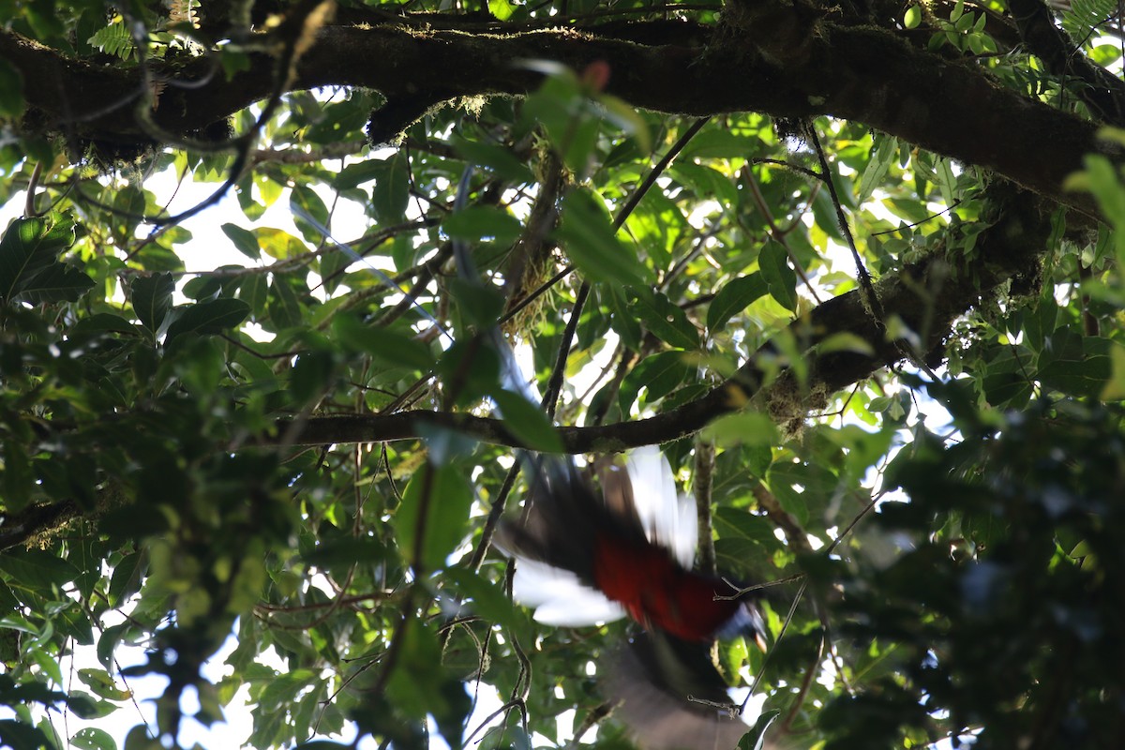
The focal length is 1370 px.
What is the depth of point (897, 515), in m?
1.179
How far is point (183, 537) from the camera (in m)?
1.205
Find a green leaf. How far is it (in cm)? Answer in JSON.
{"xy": [433, 514], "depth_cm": 118.3}
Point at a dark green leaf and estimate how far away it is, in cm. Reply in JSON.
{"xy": [382, 344], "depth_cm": 121.3}
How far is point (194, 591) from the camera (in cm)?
120.9
